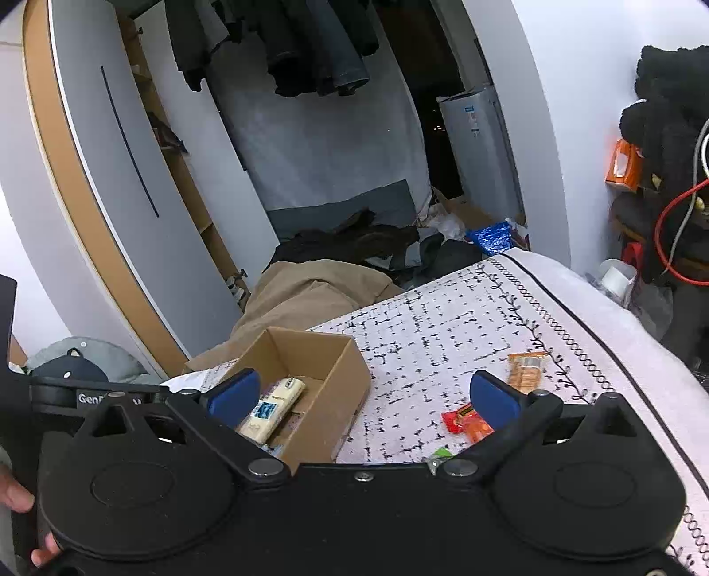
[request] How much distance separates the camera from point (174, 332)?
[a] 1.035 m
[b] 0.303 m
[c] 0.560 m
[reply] a
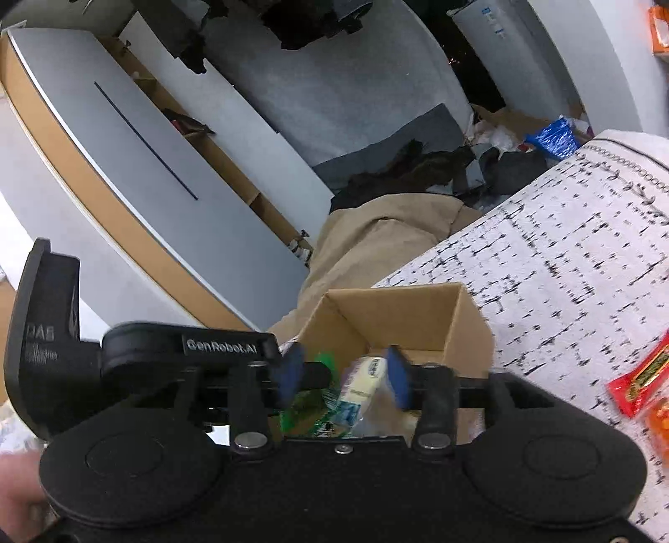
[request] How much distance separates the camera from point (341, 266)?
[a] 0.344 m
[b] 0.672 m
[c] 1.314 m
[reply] b
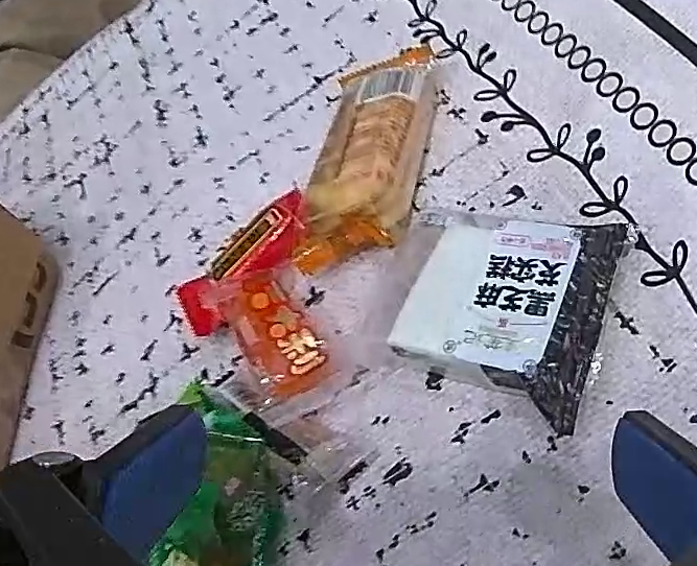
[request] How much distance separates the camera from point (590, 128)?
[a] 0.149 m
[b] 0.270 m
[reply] b
